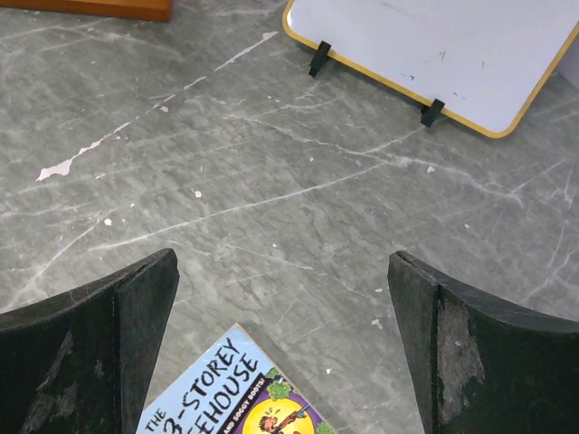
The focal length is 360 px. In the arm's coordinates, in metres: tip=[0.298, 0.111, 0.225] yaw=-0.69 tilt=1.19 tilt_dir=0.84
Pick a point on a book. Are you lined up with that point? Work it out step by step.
Book: at (232, 392)
Spot straight below the gripper: (273, 295)
Gap right in the picture ≈ -0.035 m
Gap up in the picture ≈ -0.085 m
Picture right, in the arm's axes = (cos(yaw), sin(yaw)) = (cos(-0.69), sin(-0.69)) = (0.771, -0.637)
Picture up, in the arm's axes = (-sin(yaw), cos(yaw)) = (0.637, 0.771)
Move = gap right × picture right + gap up × picture up = -0.035 × (0.771, -0.637) + (-0.085) × (0.637, 0.771) = (-0.081, -0.043) m
Goal = tip + move = (0.298, 0.111) + (-0.081, -0.043) = (0.217, 0.068) m
Distance to move = √((-0.081)² + (-0.043)²) = 0.092 m
Lined up (within 0.02 m)? 0.092 ≥ 0.02, so no
